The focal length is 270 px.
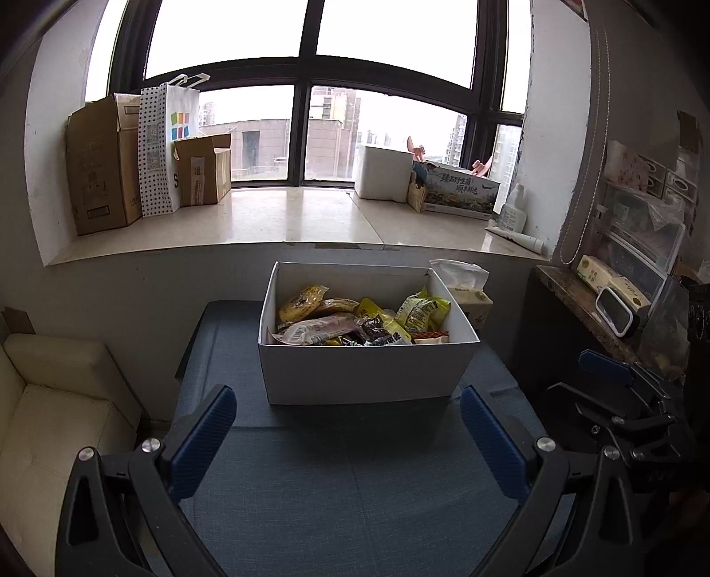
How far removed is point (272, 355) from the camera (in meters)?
0.306

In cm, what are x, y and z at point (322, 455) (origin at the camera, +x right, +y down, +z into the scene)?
(-3.6, 18.8, 31.1)

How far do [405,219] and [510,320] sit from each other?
46.1cm

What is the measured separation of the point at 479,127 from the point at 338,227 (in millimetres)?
855

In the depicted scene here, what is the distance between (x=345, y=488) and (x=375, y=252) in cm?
43.5

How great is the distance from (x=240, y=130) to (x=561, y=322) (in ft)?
4.731

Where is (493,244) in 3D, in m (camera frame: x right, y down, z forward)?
(0.397, -0.176, 0.670)

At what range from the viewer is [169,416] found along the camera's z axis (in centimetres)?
77.0

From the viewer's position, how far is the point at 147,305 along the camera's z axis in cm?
51.1

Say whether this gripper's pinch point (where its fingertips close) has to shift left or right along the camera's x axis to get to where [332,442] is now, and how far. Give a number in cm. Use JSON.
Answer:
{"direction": "left", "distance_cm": 2.4}

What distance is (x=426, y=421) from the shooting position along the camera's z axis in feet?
1.203

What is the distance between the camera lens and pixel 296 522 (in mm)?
235

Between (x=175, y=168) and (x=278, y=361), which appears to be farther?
(x=175, y=168)

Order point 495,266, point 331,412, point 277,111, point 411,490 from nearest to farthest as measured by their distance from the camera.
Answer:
point 411,490 < point 331,412 < point 495,266 < point 277,111

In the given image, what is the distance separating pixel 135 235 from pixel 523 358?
53.43 inches

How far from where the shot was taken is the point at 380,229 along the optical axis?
2.035 ft

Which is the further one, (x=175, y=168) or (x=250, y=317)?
(x=175, y=168)

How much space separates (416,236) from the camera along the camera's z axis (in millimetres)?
617

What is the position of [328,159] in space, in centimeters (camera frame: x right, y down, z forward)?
(-8.7, -57.1, 93.9)

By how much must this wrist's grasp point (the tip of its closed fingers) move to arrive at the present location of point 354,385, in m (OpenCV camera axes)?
(0.006, 0.069, 0.224)

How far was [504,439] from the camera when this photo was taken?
0.239 ft

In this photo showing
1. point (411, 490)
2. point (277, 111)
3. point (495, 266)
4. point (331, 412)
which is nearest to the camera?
point (411, 490)

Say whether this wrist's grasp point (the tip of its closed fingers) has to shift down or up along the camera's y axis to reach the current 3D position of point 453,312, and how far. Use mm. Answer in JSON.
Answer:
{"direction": "up", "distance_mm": 27}

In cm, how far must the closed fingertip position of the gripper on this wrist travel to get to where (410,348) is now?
20.7

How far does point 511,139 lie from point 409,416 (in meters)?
1.057

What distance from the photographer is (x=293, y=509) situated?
247 millimetres

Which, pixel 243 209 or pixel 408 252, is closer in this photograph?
pixel 408 252
